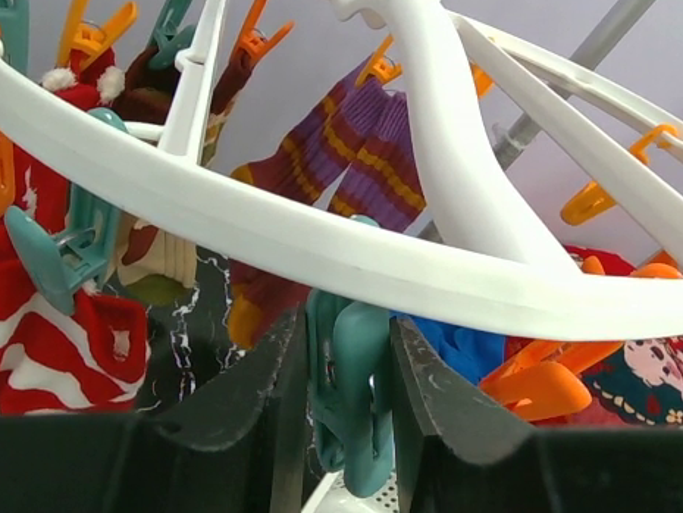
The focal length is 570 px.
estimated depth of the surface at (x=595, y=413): 71.5 cm
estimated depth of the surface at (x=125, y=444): 3.3 cm
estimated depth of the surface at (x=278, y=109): 70.0 cm
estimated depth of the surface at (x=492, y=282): 12.2 cm
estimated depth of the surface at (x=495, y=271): 12.2 cm
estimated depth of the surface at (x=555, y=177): 83.8 cm
